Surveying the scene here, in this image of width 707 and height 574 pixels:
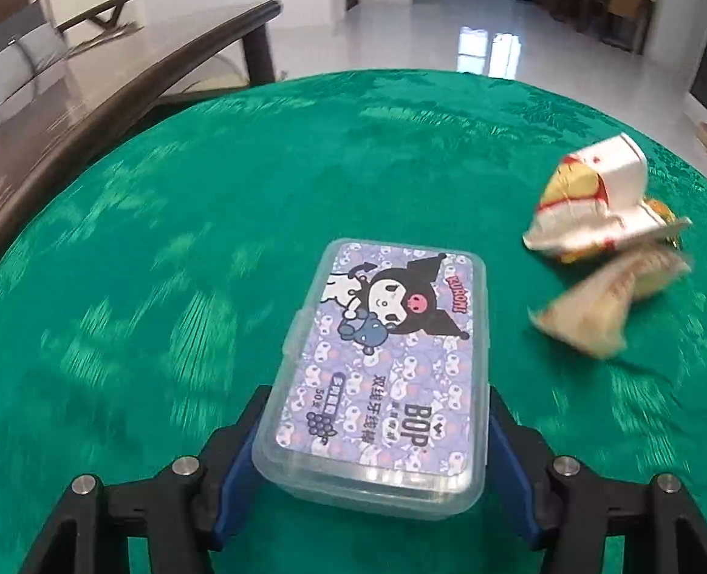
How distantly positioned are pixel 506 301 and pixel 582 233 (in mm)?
51

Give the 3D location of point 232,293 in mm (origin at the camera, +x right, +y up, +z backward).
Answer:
(-54, -3, -161)

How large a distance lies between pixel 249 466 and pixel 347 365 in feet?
0.12

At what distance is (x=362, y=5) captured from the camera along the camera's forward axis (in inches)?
102.36

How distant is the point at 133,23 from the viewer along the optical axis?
1121 mm

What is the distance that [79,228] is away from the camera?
201 millimetres

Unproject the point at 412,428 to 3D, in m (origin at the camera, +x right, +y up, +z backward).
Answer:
(0.014, -0.034, -0.083)

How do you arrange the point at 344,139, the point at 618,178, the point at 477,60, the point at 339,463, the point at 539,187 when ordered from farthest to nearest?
the point at 477,60
the point at 344,139
the point at 539,187
the point at 618,178
the point at 339,463

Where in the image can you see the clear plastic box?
(376, 369)

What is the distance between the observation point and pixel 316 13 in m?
1.85

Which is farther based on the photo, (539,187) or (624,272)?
(539,187)

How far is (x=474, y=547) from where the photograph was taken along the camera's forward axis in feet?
0.30

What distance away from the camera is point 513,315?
146 millimetres

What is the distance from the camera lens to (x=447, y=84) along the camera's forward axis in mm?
298

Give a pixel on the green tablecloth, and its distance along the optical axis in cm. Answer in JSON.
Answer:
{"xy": [139, 247], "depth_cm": 18.4}

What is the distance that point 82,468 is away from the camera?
0.363 feet

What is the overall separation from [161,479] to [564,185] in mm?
196

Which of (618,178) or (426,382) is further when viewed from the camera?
(618,178)

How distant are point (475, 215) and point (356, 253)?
0.296 ft
